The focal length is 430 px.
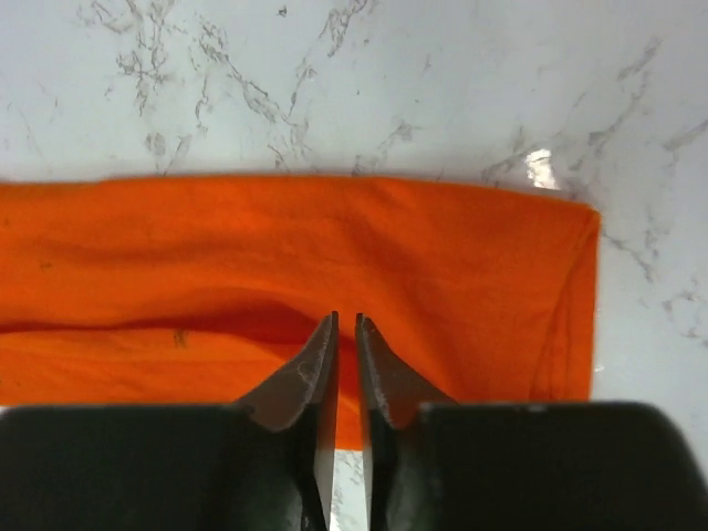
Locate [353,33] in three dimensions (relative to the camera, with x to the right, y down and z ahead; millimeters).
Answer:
(1, -100, 184)

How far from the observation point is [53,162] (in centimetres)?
25.3

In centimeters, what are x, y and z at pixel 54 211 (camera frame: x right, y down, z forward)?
(-17.8, -3.3, 25.6)

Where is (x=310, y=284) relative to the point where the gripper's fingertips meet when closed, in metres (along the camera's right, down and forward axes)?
(-0.019, -0.012, 0.068)

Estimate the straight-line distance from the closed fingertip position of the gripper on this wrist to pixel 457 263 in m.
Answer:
0.070

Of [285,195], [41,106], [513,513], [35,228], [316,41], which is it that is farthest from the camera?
[35,228]

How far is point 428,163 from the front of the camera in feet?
0.629

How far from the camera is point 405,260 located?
20.1 cm

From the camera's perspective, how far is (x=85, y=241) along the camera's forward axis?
0.256 metres

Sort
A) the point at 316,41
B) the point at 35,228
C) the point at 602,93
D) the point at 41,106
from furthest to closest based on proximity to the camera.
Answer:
the point at 35,228 → the point at 41,106 → the point at 316,41 → the point at 602,93

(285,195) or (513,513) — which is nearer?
(513,513)

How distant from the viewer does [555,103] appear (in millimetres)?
170

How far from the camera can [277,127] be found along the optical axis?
20.7 cm

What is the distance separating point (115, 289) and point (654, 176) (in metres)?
0.278

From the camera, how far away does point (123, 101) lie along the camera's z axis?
0.744 ft

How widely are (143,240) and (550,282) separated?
0.211 m

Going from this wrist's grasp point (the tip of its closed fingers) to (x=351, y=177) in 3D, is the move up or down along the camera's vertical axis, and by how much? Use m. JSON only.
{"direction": "up", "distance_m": 0.062}

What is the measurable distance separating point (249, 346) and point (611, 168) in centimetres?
19.0

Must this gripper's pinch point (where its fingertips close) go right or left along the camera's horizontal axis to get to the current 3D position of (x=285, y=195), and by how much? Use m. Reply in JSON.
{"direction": "left", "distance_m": 0.030}

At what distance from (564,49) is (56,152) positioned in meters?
0.269

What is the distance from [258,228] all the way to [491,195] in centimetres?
11.3

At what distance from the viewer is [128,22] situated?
0.697 ft

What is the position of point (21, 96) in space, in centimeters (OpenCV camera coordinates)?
(-19.0, -9.7, 24.5)

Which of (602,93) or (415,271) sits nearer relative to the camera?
(602,93)

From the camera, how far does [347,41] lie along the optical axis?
186 millimetres

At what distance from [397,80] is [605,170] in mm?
93
